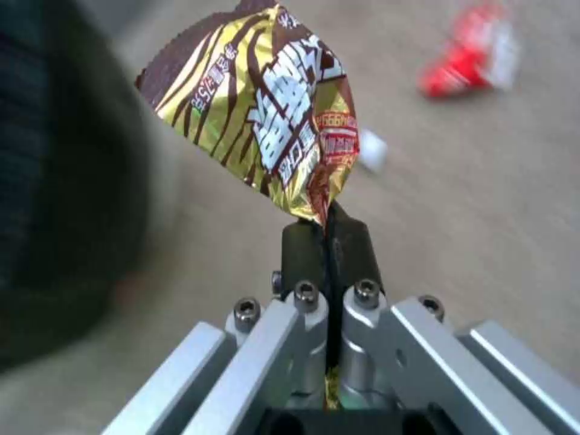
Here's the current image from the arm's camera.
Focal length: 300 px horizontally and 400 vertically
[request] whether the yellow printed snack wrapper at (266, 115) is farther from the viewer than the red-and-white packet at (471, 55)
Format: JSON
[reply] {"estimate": false}
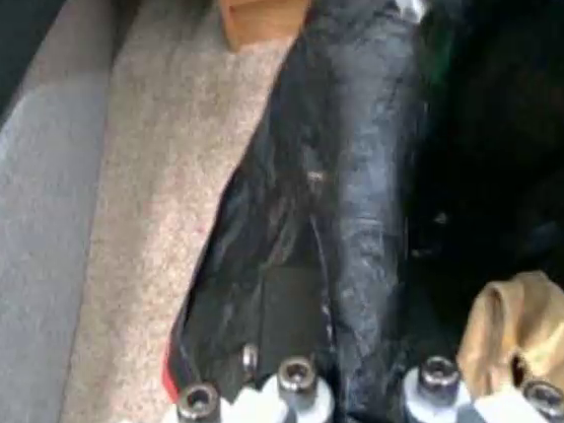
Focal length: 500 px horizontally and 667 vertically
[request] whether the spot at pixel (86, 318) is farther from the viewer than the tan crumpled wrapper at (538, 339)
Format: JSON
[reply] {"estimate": true}
